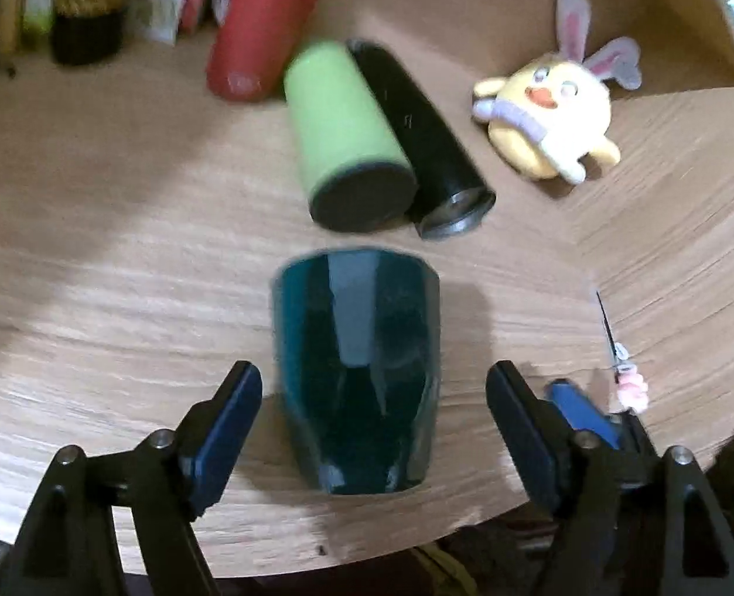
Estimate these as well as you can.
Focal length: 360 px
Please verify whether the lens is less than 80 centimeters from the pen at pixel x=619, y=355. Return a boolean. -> True
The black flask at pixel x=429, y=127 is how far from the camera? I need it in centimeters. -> 24 centimeters.
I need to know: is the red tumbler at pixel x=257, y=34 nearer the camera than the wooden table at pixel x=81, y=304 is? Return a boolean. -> False
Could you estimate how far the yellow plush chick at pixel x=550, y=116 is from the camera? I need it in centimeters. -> 35 centimeters.
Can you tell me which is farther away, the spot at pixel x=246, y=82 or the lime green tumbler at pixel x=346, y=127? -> The spot at pixel x=246, y=82.
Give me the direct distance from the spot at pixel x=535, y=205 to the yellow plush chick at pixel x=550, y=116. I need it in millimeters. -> 122 millimeters.
